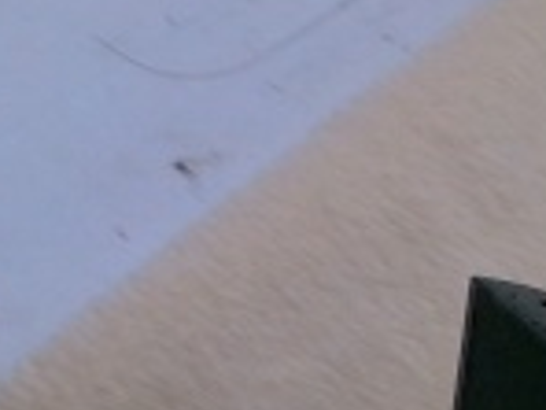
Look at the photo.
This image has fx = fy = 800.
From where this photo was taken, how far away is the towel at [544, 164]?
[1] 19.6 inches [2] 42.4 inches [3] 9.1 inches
[3] 9.1 inches
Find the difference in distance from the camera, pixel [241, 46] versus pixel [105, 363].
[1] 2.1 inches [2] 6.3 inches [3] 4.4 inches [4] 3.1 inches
[4] 3.1 inches
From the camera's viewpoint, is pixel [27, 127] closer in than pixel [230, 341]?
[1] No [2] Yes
[1] No
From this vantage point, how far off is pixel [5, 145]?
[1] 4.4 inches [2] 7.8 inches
[2] 7.8 inches
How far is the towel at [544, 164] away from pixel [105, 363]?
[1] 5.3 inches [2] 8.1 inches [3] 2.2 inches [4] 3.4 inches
[1] 5.3 inches
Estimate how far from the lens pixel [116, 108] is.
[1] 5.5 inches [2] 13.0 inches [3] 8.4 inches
[3] 8.4 inches
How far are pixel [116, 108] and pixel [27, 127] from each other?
1.0 inches
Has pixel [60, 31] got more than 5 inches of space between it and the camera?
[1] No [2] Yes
[2] Yes
